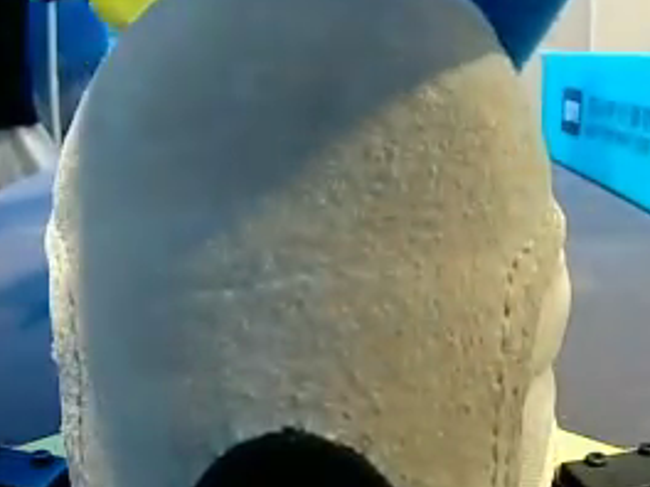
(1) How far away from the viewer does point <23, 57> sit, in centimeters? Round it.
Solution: Depth: 106 centimeters.
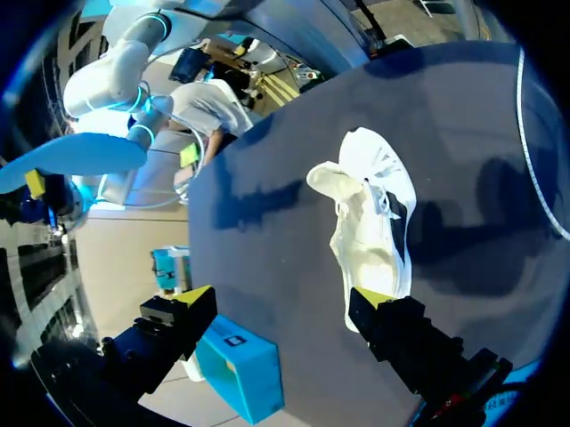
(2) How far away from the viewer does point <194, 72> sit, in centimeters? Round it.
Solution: Depth: 162 centimeters.
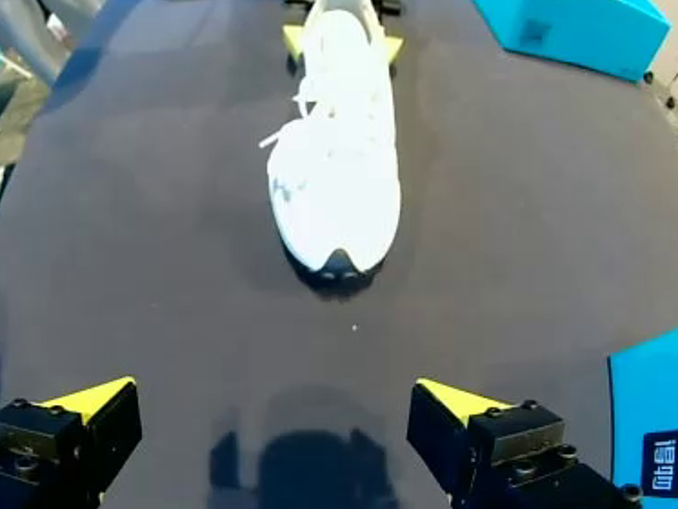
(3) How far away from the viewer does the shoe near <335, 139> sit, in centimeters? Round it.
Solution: Depth: 26 centimeters.
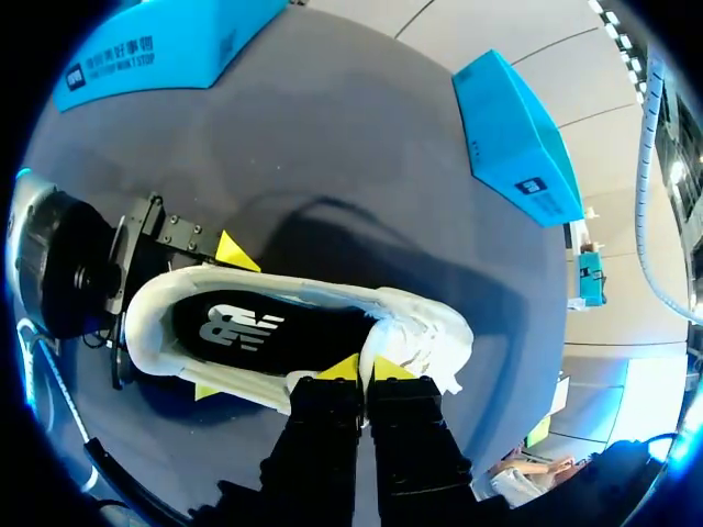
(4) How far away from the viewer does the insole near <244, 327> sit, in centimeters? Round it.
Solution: Depth: 14 centimeters.
